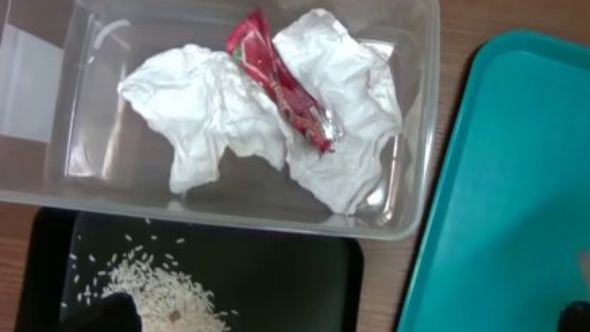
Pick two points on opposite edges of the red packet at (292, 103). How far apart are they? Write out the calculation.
Real span ≈ 12.7 cm
Opposite edges: (240, 24), (324, 152)
Apparent span = √((324 - 240)² + (152 - 24)²) = 153 px
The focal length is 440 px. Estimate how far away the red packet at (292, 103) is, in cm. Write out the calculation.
Depth = focal length · real span / apparent span = 440 · 12.7 / 153 = 36.5 cm
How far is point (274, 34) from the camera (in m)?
0.385
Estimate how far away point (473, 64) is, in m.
0.402
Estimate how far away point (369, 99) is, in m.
0.382
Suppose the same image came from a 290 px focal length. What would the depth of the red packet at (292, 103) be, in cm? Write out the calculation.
Depth = focal length · real span / apparent span = 290 · 12.7 / 153 = 24.1 cm
